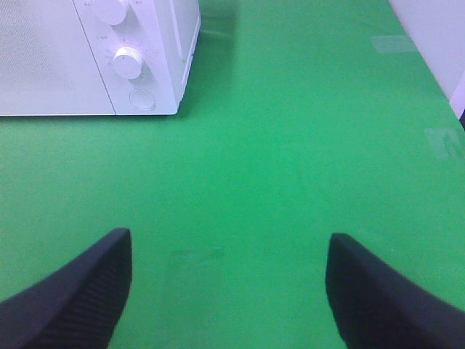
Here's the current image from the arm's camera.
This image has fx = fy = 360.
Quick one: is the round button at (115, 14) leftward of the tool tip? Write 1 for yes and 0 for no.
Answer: 1
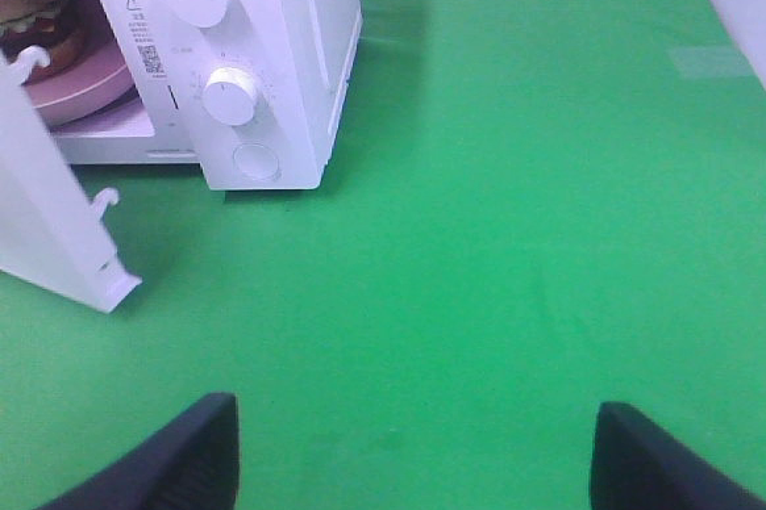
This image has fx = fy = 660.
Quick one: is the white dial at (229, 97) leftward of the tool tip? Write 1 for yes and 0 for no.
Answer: 1
